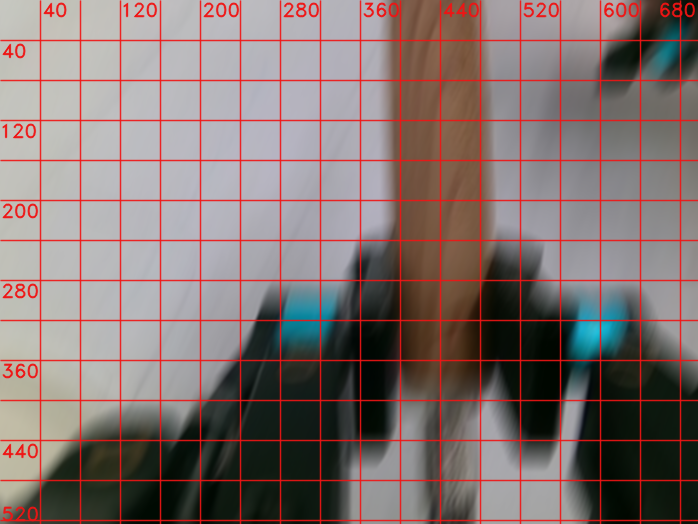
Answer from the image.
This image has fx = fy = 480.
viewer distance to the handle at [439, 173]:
7.9 centimetres.
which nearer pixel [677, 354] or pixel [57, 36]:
Pixel [677, 354].
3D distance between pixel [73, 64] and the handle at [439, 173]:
30.2 centimetres.
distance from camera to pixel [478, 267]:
7.8 centimetres.
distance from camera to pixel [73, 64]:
29.8 centimetres.
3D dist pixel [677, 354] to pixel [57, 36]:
40.7 centimetres.
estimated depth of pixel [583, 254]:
26.2 centimetres.
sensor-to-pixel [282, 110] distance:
29.5 centimetres.
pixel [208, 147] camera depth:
27.8 centimetres.
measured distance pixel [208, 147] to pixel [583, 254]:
22.4 centimetres.
